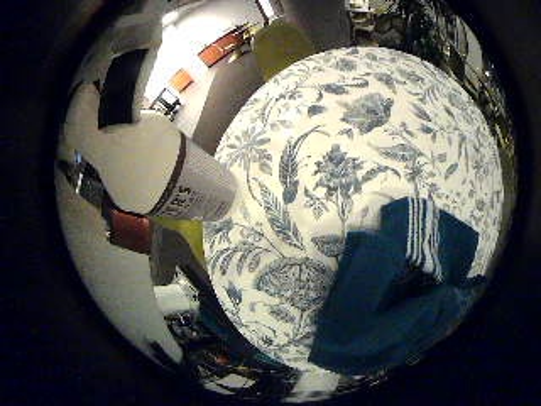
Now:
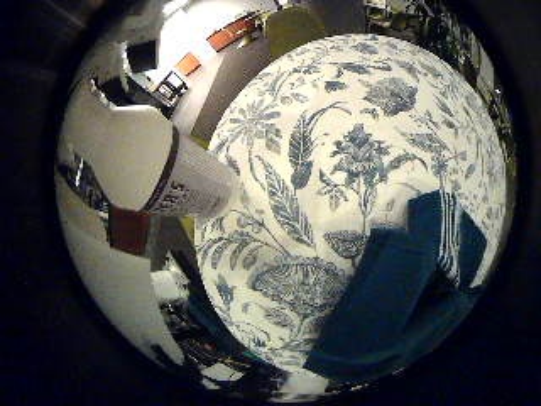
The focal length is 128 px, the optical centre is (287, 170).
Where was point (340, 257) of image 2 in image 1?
[326, 257]
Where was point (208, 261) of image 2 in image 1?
[218, 269]
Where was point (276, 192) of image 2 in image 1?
[271, 207]
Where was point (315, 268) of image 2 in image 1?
[306, 266]
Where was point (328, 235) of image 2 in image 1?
[315, 240]
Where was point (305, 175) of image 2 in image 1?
[293, 191]
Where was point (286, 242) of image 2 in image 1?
[282, 247]
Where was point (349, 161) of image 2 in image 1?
[327, 178]
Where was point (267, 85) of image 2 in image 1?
[258, 111]
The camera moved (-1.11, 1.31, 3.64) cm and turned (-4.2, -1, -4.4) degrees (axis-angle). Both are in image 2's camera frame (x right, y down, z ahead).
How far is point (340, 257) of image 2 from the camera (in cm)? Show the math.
Same point in image 1: (326, 257)
Lens distortion: too large to triangulate
Estimated depth ≈ 10.9 cm
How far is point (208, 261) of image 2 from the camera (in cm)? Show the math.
Same point in image 1: (218, 269)
Lens distortion: too large to triangulate
Estimated depth ≈ 14.6 cm
